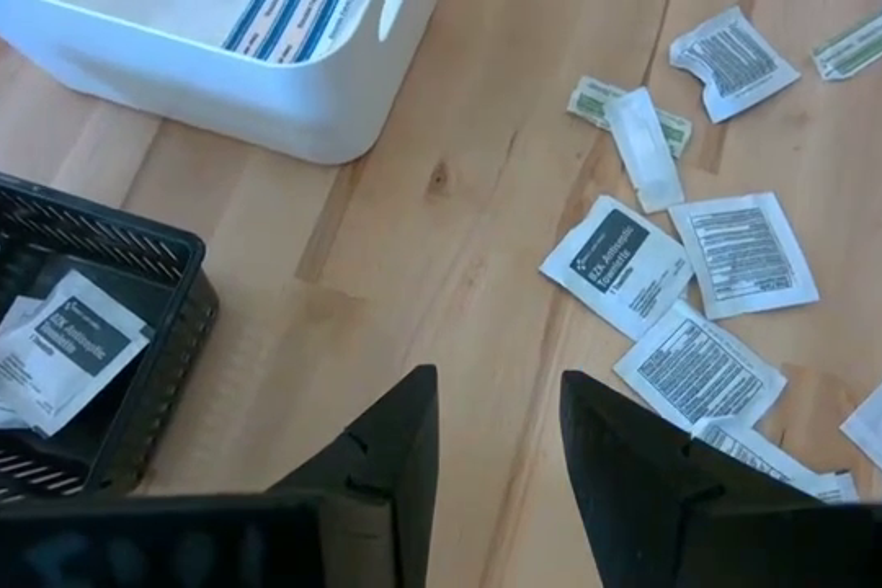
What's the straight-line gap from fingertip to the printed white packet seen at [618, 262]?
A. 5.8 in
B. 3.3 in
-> A
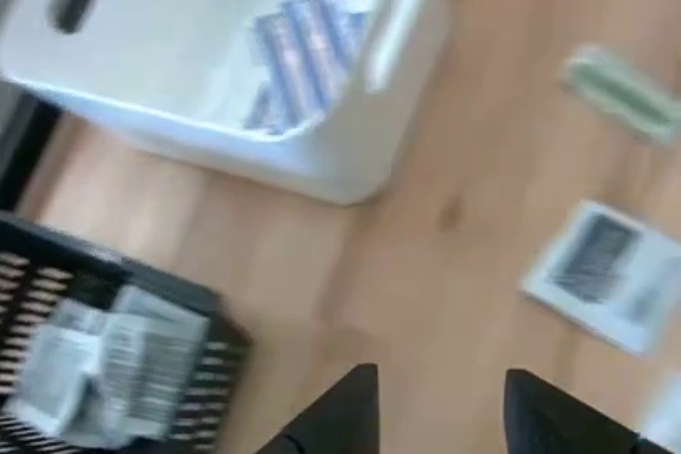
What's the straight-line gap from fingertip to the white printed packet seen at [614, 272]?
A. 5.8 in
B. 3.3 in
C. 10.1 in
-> A
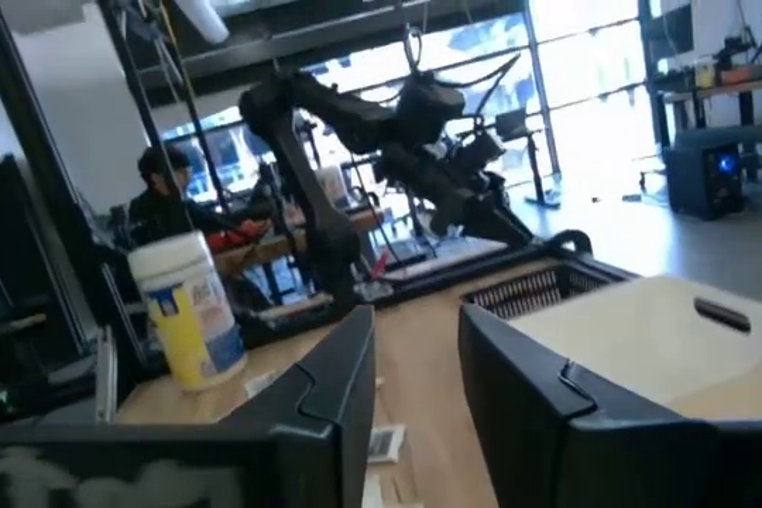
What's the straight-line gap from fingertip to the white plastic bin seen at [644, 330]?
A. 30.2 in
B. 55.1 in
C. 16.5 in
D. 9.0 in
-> C
